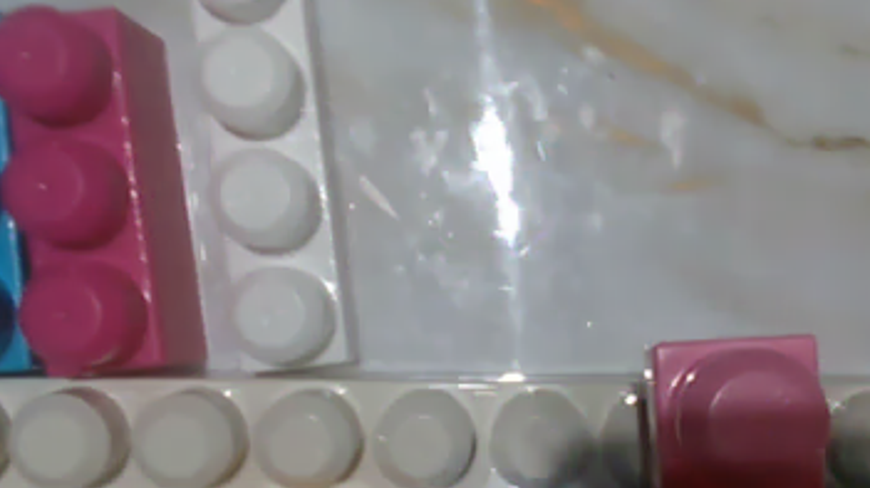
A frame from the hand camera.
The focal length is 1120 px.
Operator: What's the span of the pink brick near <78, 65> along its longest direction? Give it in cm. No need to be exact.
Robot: Approx. 9 centimeters.
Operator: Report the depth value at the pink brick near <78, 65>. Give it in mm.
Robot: Approx. 278 millimeters.
